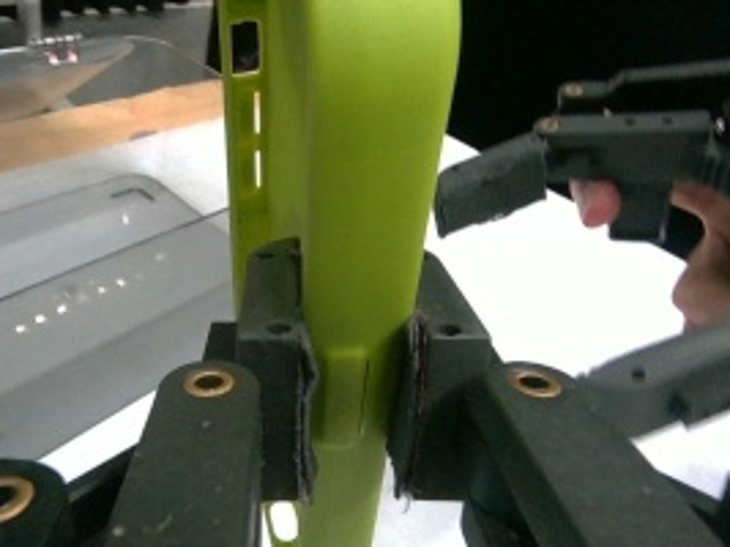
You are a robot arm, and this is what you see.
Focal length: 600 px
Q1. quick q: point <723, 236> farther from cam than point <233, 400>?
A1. yes

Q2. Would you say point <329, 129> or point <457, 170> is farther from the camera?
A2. point <457, 170>

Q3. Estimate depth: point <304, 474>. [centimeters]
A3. 8.1 centimetres

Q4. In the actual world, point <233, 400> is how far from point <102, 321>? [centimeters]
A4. 17.1 centimetres

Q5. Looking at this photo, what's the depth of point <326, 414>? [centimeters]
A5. 8.7 centimetres

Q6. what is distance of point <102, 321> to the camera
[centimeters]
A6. 21.5 centimetres

